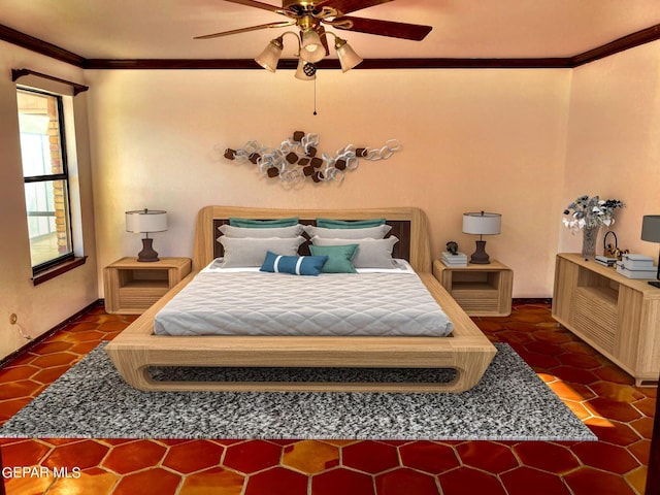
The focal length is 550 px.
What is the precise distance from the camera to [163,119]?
17.3 feet

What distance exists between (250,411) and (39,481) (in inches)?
44.1

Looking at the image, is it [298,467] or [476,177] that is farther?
[476,177]

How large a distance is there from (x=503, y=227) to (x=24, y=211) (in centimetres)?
429

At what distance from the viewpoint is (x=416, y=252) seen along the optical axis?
211 inches

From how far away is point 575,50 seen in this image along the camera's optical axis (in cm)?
473

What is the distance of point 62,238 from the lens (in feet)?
16.6

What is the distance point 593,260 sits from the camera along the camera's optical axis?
14.6 feet

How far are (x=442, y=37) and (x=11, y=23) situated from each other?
10.2 feet

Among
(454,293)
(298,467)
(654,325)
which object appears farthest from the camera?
(454,293)

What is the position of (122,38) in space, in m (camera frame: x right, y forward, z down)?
(-1.62, 4.25, -1.63)

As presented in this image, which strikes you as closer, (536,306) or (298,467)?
(298,467)

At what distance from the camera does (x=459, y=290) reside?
516 centimetres

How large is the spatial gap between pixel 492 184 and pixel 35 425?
4.32 meters

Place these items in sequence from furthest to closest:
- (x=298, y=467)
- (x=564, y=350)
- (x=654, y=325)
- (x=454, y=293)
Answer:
(x=454, y=293)
(x=564, y=350)
(x=654, y=325)
(x=298, y=467)

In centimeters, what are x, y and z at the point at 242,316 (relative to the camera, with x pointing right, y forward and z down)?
(-57, 354, 44)

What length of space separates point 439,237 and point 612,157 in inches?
66.4

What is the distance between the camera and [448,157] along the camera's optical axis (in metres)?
5.35

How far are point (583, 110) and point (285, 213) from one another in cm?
294

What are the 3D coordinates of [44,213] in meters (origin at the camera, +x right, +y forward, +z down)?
(-2.49, 4.76, -0.29)

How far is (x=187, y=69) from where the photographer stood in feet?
17.0

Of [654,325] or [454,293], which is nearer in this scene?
[654,325]

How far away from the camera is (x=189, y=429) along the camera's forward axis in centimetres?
304
